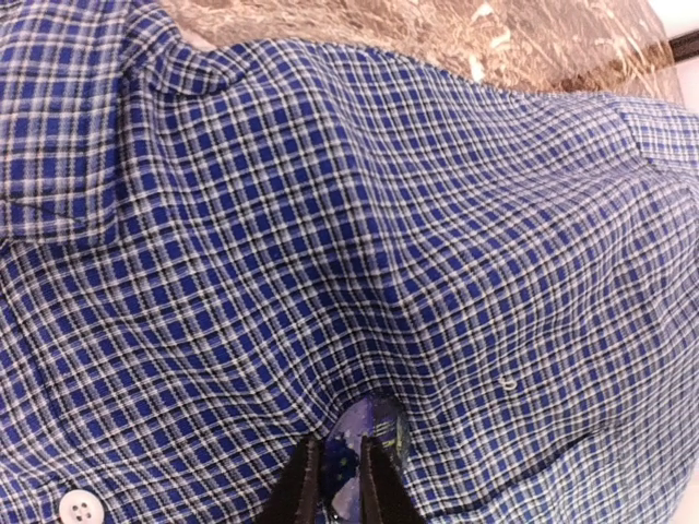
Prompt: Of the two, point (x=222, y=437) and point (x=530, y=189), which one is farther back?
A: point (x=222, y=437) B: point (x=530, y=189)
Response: B: point (x=530, y=189)

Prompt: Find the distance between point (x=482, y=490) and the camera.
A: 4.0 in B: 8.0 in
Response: A: 4.0 in

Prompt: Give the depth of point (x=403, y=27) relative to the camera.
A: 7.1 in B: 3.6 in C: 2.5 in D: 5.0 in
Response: D: 5.0 in

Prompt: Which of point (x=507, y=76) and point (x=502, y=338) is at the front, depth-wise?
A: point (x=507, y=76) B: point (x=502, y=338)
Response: B: point (x=502, y=338)

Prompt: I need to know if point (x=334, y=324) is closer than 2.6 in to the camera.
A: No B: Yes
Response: A: No

